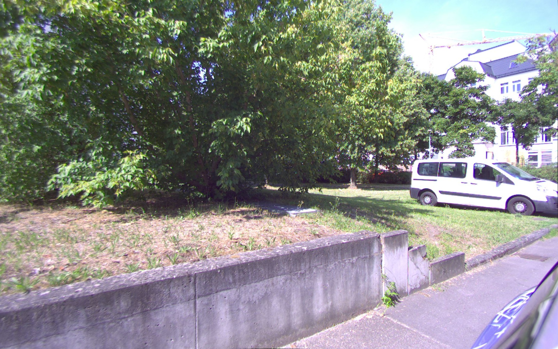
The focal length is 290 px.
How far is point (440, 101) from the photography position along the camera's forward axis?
1029 inches

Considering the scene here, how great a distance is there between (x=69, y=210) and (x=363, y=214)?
5.43 metres

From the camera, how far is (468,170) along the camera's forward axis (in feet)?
33.7

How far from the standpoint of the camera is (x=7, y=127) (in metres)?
4.78

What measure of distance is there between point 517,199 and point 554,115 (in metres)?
17.9

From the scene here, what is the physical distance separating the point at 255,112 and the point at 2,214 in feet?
14.2

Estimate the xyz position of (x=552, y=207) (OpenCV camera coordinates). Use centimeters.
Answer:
(831, 106, 864)

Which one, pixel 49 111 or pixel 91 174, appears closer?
pixel 91 174

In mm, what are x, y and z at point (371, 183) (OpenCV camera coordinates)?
(9321, 1162, 27806)

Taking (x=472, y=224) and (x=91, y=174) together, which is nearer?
(x=91, y=174)

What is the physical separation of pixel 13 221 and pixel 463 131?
1092 inches

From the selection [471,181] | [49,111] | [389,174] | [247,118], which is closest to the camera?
[247,118]

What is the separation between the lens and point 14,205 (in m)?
5.52

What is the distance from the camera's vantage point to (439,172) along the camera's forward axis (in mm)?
11295

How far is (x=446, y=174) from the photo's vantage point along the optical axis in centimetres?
1117

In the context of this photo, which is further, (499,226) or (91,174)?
(499,226)

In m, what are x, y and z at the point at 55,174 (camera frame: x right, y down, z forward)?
(-4.11, 0.07, 5.39)

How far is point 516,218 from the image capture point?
7.79 m

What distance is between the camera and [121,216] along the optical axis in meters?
4.31

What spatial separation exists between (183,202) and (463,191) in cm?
986

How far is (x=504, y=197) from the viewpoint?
9.42m

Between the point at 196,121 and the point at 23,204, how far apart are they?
3.74 meters

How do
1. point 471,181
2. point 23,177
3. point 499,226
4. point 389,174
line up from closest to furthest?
point 23,177 → point 499,226 → point 471,181 → point 389,174
